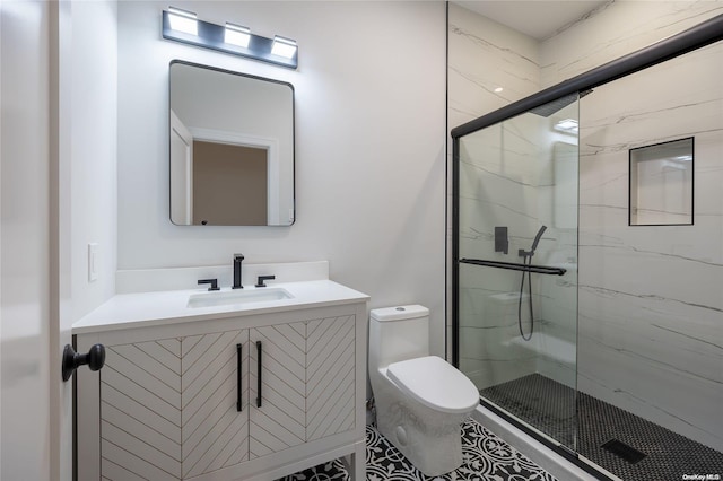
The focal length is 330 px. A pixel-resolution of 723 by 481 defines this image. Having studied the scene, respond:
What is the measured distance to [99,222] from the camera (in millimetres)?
1248

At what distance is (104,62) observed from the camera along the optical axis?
1.29 meters

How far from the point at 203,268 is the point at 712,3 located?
296 centimetres

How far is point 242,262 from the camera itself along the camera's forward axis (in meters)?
1.67

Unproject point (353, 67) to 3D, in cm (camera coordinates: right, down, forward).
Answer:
(-5, -103, 195)

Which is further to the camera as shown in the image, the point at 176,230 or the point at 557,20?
the point at 557,20

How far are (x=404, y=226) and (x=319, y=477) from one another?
143cm

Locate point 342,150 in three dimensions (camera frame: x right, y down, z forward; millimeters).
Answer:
(-110, -528, 1919)

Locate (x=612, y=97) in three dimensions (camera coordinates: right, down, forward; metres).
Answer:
(1.67, -0.95, 2.17)

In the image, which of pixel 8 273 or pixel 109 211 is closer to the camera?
pixel 8 273

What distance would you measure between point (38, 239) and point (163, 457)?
3.15 ft

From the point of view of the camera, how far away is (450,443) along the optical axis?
1.58m

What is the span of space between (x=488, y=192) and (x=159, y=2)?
2.04m

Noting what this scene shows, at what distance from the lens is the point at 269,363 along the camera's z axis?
1254 millimetres

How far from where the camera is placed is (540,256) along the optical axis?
1.86 m

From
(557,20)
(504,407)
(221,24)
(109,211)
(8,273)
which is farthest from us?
(557,20)

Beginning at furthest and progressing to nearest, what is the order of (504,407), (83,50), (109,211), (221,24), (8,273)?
(504,407) > (221,24) > (109,211) > (83,50) > (8,273)

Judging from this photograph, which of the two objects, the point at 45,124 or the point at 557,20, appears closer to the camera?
the point at 45,124

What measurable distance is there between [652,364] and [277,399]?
2.19 m

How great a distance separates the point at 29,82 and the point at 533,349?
7.74ft

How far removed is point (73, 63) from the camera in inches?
40.5

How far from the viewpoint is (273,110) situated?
1.73m

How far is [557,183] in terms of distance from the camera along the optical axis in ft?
5.78
